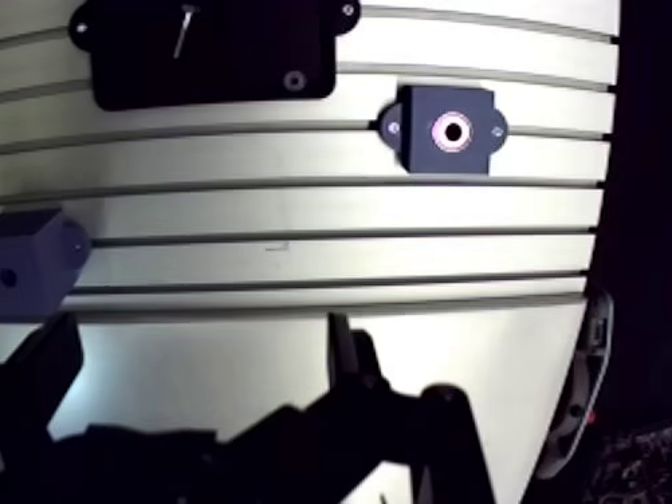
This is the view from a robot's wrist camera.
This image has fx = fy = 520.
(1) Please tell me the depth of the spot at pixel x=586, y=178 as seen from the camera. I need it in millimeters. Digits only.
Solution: 477
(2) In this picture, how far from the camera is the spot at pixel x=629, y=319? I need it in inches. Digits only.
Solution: 70.5
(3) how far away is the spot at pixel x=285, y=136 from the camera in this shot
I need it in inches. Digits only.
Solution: 16.9
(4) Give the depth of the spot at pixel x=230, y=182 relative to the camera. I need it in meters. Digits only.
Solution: 0.446
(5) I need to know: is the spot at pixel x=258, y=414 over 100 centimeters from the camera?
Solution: no
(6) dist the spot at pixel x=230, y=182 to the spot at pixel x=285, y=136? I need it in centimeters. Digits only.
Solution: 6.5
